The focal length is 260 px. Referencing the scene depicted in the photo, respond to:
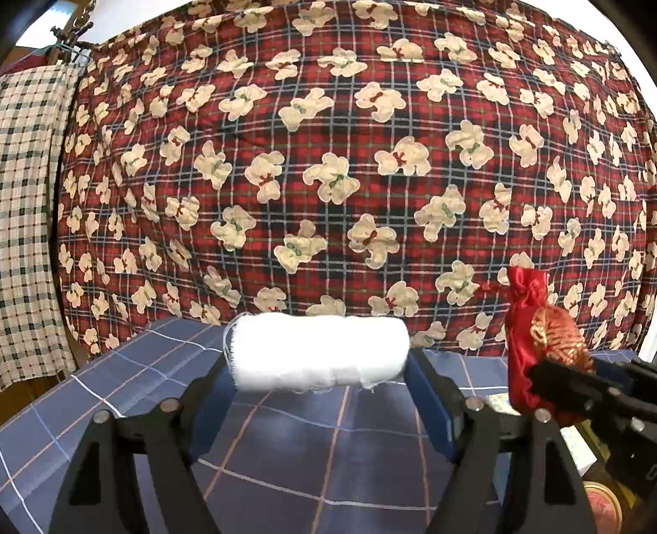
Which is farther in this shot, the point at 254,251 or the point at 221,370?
the point at 254,251

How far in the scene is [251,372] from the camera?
96 millimetres

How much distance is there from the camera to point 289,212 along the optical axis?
14.13 inches

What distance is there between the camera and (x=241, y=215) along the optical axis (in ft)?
1.22

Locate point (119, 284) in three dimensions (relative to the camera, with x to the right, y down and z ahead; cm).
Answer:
(-49.9, 3.3, 47.2)

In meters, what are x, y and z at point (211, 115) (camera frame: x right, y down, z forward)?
(-0.188, -0.253, 0.341)

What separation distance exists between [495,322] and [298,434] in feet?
1.18

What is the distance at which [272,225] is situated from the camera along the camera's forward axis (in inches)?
14.59

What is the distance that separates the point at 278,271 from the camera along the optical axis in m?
0.38

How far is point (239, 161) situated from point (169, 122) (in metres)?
0.19

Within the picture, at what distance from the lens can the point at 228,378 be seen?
0.306 ft

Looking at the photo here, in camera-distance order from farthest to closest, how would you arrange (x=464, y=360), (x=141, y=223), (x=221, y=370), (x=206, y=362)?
(x=141, y=223)
(x=464, y=360)
(x=206, y=362)
(x=221, y=370)

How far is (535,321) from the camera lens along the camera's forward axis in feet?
0.34

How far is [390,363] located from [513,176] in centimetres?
37.2

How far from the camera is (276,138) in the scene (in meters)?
0.34

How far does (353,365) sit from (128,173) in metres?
0.54

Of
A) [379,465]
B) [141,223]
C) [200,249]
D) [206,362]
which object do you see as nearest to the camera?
[379,465]

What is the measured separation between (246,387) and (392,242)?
0.29m

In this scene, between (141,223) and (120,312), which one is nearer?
(141,223)

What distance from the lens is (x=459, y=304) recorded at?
1.203 feet

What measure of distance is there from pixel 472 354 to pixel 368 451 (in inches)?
11.67

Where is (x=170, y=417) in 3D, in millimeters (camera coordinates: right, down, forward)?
(-50, 47, 61)

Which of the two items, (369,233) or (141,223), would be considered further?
(141,223)
